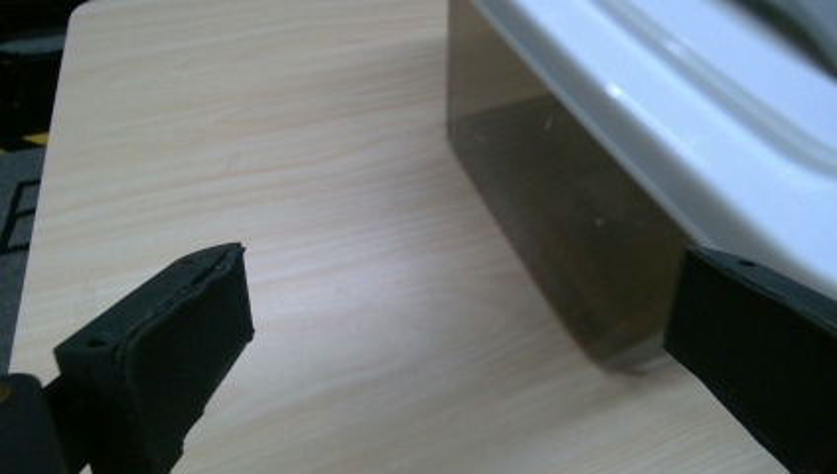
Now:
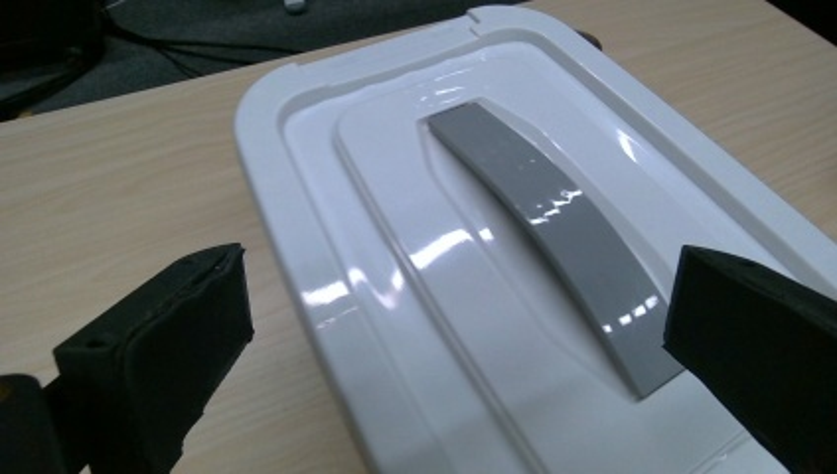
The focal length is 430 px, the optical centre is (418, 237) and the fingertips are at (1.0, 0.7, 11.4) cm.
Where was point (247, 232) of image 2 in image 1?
[365, 95]
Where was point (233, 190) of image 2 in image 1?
[357, 61]
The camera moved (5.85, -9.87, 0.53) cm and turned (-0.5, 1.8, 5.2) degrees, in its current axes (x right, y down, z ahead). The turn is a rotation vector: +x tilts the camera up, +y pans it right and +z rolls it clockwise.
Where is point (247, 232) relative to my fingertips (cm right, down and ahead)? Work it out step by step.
Same point in image 1: (365, 95)
Lens distortion: small
With the camera's turn undone = (365, 95) rotated by (0.5, -1.8, -5.2) degrees = (338, 96)
Shift in y = 96 - 232 = -136 px
Pixels from centre = 96 - 237 = -141 px
Depth = (focal length * move down - pixels from centre * move ahead) / shift = (430 * (-9.87) - (-141) * 0.53) / (-136) = (-4244.1 - (-74.73)) / (-136) = -4169.37 / (-136) = 30.7 cm
Right of the camera = (x - centre x) * depth / focal length = (247 - 418) * 30.7 / 430 = -12.2 cm
Down from the camera = (y - centre y) * depth / focal length = (232 - 237) * 30.7 / 430 = -0.4 cm
Offset = (right, down, depth) - fingertips = (-12.2, -0.4, 30.7) - (1.0, 0.7, 11.4) = (-13.2, -1.1, 19.3) cm
Between the fingers? no
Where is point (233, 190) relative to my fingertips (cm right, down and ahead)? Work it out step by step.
Same point in image 1: (357, 61)
Lens distortion: small
With the camera's turn undone = (357, 61) rotated by (0.5, -1.8, -5.2) degrees = (327, 63)
Shift in y = 63 - 190 = -127 px
Pixels from centre = 63 - 237 = -174 px
Depth = (focal length * move down - pixels from centre * move ahead) / shift = (430 * (-9.87) - (-174) * 0.53) / (-127) = (-4244.1 - (-92.22)) / (-127) = -4151.88 / (-127) = 32.7 cm
Right of the camera = (x - centre x) * depth / focal length = (233 - 418) * 32.7 / 430 = -14.1 cm
Down from the camera = (y - centre y) * depth / focal length = (190 - 237) * 32.7 / 430 = -3.6 cm
Offset = (right, down, depth) - fingertips = (-14.1, -3.6, 32.7) - (1.0, 0.7, 11.4) = (-15.1, -4.3, 21.3) cm
Between the fingers? no
